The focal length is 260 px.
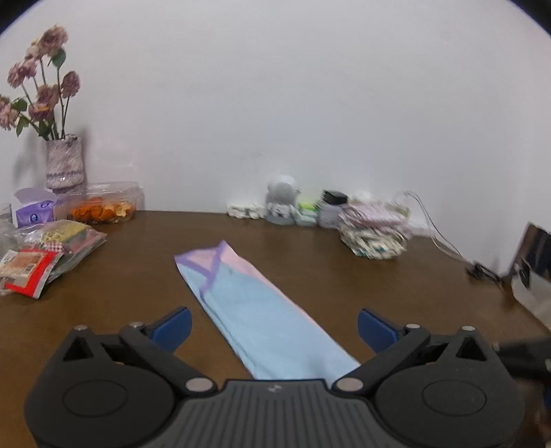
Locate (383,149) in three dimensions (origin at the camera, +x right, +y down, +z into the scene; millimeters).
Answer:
(339, -311, 709)

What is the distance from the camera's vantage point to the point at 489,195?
0.796m

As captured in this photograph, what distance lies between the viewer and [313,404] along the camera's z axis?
0.050m

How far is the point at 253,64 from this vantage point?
0.582 meters

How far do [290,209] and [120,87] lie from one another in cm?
65.7

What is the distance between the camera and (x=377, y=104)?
0.649 metres

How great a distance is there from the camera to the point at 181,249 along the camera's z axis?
1.605 feet

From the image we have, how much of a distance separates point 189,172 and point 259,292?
48.4 centimetres

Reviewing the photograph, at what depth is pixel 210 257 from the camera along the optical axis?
463mm

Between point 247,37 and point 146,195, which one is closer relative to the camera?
point 247,37

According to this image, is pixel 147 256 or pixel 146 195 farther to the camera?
pixel 146 195

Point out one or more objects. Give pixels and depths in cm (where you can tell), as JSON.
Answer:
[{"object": "fruit box", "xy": [103, 207], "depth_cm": 57.6}, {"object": "flower vase", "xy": [64, 162], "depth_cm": 51.7}, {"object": "tissue box", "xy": [34, 210]}, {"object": "brown wooden table", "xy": [121, 303], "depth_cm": 31.2}]

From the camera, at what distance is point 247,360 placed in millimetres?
255

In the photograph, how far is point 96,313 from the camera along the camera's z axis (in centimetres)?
28.0

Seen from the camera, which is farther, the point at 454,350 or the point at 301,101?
the point at 301,101

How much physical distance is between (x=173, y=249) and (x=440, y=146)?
0.891 metres

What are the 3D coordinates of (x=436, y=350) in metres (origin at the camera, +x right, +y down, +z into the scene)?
(0.059, 0.037, 0.075)

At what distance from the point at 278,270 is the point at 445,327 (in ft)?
1.018
